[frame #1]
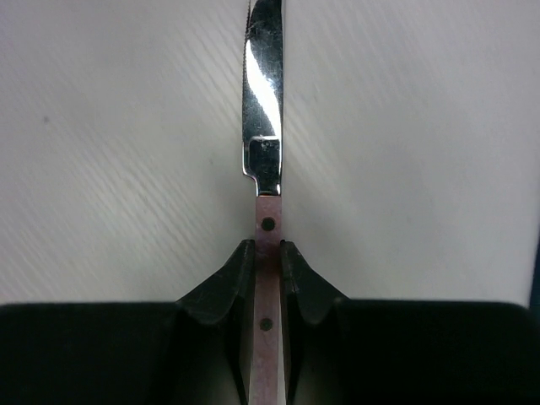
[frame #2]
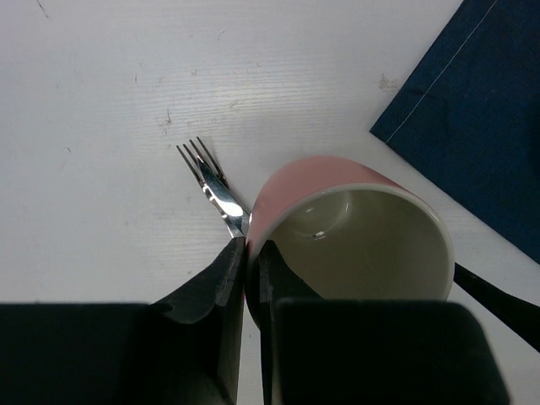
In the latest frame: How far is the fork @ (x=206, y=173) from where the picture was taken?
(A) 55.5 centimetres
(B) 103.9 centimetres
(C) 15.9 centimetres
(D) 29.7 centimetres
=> (D) 29.7 centimetres
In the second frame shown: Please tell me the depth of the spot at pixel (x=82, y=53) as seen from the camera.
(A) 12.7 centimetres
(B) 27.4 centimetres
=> (B) 27.4 centimetres
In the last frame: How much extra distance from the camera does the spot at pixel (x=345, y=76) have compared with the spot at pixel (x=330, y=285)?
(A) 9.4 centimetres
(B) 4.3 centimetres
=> (A) 9.4 centimetres
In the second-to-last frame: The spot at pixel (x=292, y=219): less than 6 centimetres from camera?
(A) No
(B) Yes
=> (A) No
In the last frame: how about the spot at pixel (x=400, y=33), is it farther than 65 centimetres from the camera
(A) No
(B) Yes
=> (A) No
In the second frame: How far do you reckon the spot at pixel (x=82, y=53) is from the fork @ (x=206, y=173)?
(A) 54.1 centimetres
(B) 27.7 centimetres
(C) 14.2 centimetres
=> (C) 14.2 centimetres
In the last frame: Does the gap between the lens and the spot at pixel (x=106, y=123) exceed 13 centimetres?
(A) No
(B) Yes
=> (B) Yes
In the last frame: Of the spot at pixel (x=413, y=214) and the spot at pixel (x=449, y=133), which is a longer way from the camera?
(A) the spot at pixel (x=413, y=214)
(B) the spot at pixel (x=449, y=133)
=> (B) the spot at pixel (x=449, y=133)
